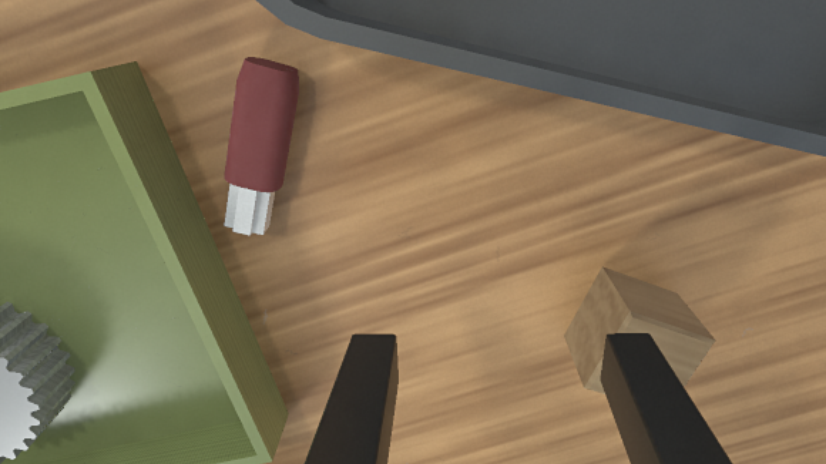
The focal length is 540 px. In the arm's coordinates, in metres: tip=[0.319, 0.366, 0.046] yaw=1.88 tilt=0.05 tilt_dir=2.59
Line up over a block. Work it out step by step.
Block: pixel (634, 313)
Spot straight below the gripper: (477, 234)
Error right in the picture ≈ 0.043 m
Error up in the picture ≈ -0.013 m
Picture right, in the arm's axes = (cos(yaw), sin(yaw)) = (cos(1.88), sin(1.88)) = (-0.304, 0.953)
Picture up, in the arm's axes = (-sin(yaw), cos(yaw)) = (-0.953, -0.304)
Move = error right · picture right + error up · picture up = 0.043 · (-0.304, 0.953) + (-0.013) · (-0.953, -0.304) = (-0.001, 0.045) m
Goal = tip + move = (0.319, 0.366) + (-0.001, 0.045) = (0.318, 0.411) m
Length of the move = √((-0.001)² + 0.045²) = 0.045 m
Lined up before the move (within 0.02 m)? 0.045 ≥ 0.02, so no
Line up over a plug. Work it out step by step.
Plug: pixel (259, 141)
Spot straight below the gripper: (477, 234)
Error right in the picture ≈ -0.063 m
Error up in the picture ≈ 0.036 m
Picture right, in the arm's axes = (cos(yaw), sin(yaw)) = (cos(1.88), sin(1.88)) = (-0.304, 0.953)
Picture up, in the arm's axes = (-sin(yaw), cos(yaw)) = (-0.953, -0.304)
Move = error right · picture right + error up · picture up = -0.063 · (-0.304, 0.953) + 0.036 · (-0.953, -0.304) = (-0.015, -0.071) m
Goal = tip + move = (0.319, 0.366) + (-0.015, -0.071) = (0.304, 0.295) m
Length of the move = √((-0.015)² + (-0.071)²) = 0.073 m
Lined up before the move (within 0.02 m)? 0.073 ≥ 0.02, so no
